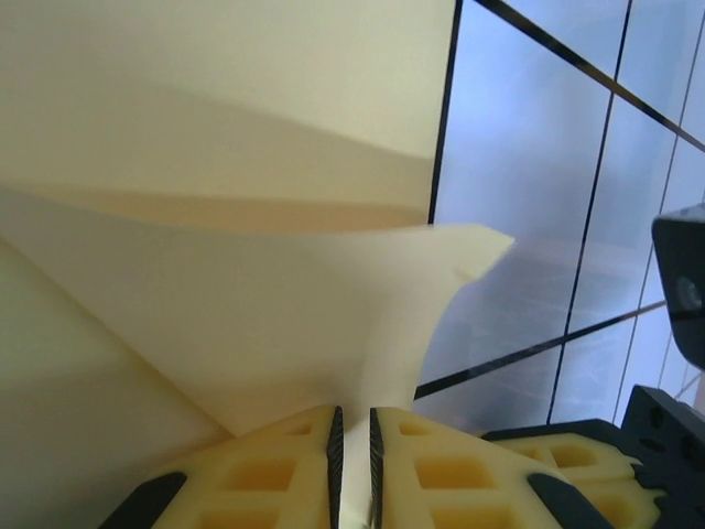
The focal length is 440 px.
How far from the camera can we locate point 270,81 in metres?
0.071

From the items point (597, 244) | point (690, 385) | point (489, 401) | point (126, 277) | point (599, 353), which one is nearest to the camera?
point (126, 277)

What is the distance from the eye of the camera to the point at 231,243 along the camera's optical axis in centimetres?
7.3

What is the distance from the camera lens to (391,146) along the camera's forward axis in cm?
9.3

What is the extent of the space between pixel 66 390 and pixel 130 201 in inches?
1.10

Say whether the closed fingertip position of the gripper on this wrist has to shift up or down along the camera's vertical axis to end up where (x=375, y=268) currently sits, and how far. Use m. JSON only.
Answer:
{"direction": "up", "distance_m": 0.034}

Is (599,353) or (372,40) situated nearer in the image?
(372,40)

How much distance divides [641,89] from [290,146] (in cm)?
17.9

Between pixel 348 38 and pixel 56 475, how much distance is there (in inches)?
3.35

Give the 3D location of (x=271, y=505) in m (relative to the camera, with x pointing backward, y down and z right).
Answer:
(-0.057, 0.032, -0.010)

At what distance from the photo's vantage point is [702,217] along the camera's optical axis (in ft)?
0.349

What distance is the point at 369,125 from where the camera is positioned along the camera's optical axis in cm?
8.7

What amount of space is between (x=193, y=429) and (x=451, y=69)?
0.304 ft

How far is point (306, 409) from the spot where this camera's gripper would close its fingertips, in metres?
0.012

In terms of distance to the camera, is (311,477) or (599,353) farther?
(599,353)

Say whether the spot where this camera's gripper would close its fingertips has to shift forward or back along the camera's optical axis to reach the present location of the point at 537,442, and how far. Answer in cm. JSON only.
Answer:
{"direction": "forward", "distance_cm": 2.7}

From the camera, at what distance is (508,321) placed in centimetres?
14.3

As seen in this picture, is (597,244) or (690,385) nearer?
(597,244)

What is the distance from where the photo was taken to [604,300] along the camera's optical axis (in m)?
0.204

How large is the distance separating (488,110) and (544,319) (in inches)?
3.38

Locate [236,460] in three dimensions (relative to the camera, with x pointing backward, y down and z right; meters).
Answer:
(-0.069, 0.031, -0.018)

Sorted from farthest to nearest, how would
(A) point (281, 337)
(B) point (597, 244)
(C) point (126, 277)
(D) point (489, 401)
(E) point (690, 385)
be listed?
(E) point (690, 385) → (B) point (597, 244) → (D) point (489, 401) → (A) point (281, 337) → (C) point (126, 277)

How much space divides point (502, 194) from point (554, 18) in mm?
54

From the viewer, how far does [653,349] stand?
0.956 ft

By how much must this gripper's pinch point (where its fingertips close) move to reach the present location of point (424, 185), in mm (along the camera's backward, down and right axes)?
(-8, -53, 16)

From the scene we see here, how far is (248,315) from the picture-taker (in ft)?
0.254

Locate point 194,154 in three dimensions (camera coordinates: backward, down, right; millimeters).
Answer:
(-66, -17, -24)
